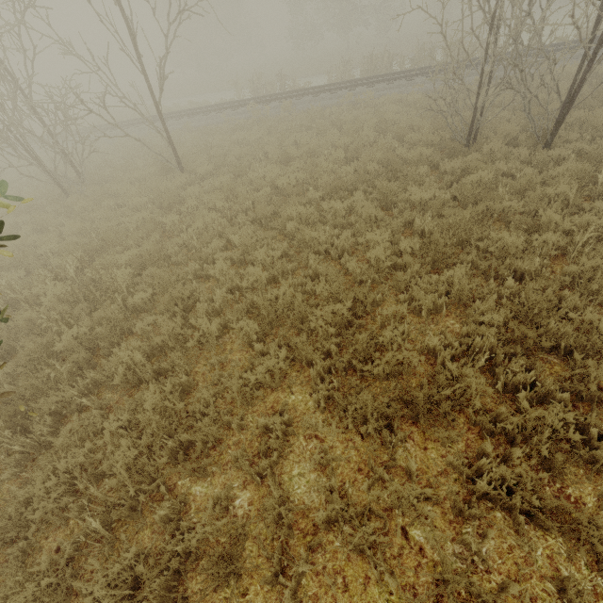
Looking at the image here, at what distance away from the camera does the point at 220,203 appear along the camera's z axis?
8.52 meters

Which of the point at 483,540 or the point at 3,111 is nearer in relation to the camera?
the point at 483,540

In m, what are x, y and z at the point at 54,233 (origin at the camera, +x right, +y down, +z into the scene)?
(-7.29, -2.01, 8.88)

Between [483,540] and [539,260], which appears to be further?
[539,260]

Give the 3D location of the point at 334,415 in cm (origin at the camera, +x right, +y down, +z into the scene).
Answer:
(43, 149, 396)

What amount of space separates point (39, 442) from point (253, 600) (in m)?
3.65

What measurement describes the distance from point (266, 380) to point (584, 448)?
12.1ft

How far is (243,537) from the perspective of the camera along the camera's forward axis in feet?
10.1

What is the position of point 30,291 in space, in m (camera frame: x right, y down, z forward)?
(-5.80, -0.21, 6.46)

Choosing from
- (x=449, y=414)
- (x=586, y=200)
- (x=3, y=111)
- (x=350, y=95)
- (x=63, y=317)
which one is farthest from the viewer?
(x=350, y=95)

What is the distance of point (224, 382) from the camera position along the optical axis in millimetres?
4508

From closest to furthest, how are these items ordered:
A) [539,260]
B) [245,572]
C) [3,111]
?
[245,572] < [539,260] < [3,111]

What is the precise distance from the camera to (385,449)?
3590mm

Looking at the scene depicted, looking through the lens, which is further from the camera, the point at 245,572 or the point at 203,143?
the point at 203,143

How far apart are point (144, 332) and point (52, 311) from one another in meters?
1.83

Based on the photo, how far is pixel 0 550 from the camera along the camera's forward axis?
3.30m

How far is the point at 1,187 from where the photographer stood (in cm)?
283

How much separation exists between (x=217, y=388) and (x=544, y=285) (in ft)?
16.7

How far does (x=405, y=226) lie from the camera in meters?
6.94

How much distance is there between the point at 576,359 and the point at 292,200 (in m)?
6.56

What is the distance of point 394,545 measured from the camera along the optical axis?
9.68ft

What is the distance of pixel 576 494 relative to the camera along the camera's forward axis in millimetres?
2994
